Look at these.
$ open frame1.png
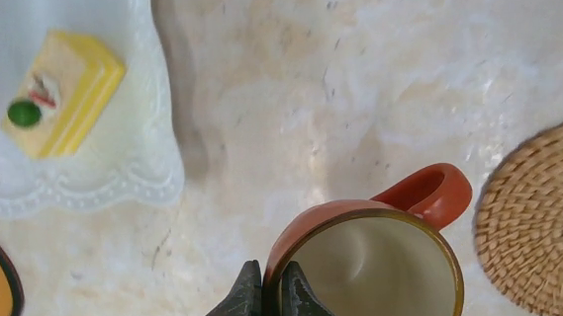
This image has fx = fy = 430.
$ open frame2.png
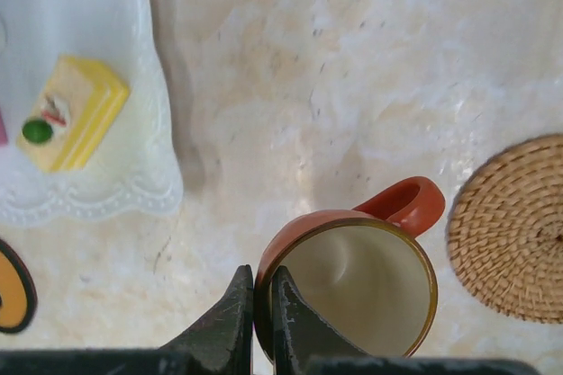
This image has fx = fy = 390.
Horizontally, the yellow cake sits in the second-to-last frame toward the left.
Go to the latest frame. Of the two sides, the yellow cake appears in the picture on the left.
